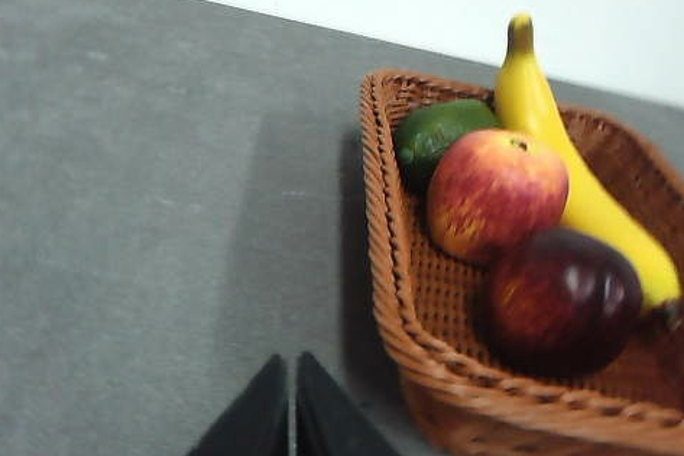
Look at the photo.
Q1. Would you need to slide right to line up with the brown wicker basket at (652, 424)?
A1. yes

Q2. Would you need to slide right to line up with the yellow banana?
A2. yes

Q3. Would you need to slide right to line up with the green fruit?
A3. yes

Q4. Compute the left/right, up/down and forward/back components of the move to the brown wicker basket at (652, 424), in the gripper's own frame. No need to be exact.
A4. right: 12 cm, down: 7 cm and forward: 7 cm

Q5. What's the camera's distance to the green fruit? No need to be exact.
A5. 39 cm

